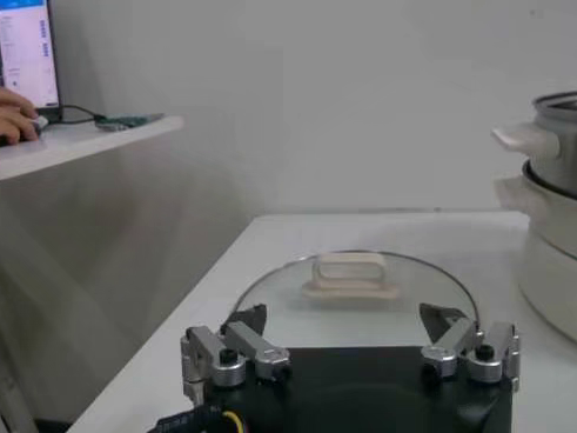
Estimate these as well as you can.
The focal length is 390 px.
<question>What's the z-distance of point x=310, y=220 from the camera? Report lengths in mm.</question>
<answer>736mm.</answer>
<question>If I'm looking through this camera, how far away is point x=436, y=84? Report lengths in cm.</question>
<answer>63.6cm.</answer>
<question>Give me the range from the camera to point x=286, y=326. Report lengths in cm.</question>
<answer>43.7cm.</answer>
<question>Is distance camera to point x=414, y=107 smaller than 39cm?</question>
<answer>No.</answer>
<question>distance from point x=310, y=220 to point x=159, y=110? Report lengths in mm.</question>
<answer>373mm.</answer>
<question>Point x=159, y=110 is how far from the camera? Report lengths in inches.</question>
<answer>31.2in.</answer>
